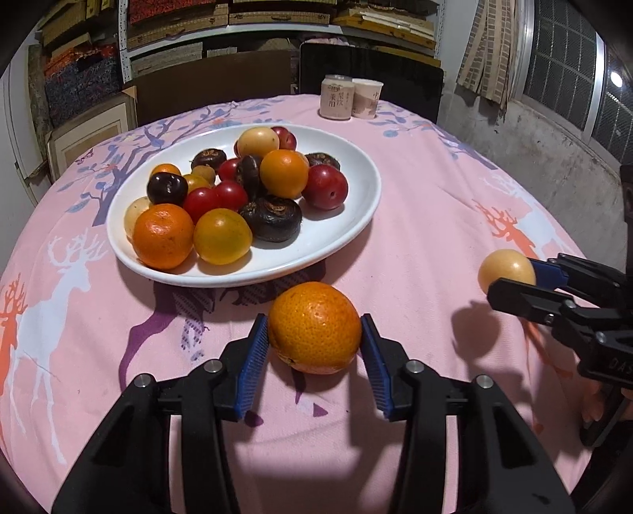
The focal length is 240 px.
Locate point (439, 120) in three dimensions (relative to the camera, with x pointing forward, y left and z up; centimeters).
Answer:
(141.0, -93.5, 103.8)

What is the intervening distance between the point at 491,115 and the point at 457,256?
1549 millimetres

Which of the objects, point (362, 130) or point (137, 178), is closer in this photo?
point (137, 178)

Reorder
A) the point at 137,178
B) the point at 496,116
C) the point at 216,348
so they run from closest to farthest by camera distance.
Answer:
the point at 216,348
the point at 137,178
the point at 496,116

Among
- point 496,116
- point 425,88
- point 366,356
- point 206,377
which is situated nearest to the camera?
point 206,377

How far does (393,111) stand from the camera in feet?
1.622

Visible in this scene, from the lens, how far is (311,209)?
0.206 meters

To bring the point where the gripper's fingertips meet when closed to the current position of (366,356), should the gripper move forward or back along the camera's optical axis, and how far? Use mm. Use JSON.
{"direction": "back", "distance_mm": 28}

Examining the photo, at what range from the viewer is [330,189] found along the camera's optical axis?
183mm

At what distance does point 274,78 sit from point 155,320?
1.322 m

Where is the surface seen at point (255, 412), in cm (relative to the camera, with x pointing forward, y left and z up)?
(10.9, 3.1, -8.1)

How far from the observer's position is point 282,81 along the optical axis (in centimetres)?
102.5

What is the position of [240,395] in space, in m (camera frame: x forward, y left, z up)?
(0.067, 0.023, -0.043)

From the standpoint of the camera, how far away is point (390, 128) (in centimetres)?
40.4

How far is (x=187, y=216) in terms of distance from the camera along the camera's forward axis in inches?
5.73

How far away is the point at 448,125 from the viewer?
134.9 cm

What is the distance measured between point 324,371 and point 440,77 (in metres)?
1.854

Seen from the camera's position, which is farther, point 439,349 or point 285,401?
point 439,349

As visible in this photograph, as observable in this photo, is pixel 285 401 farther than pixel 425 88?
No

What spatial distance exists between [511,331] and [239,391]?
7.35 inches

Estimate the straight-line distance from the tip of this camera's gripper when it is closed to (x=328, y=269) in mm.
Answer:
54

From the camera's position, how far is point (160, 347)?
0.413 feet

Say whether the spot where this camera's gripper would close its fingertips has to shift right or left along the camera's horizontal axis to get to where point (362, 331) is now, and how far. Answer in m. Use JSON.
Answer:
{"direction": "right", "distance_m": 0.024}

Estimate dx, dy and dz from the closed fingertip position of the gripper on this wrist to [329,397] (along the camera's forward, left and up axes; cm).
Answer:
(-1.3, -0.9, -4.0)

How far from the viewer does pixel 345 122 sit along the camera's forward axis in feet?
1.366

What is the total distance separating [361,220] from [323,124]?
0.327 m

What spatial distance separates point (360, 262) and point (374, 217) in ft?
0.197
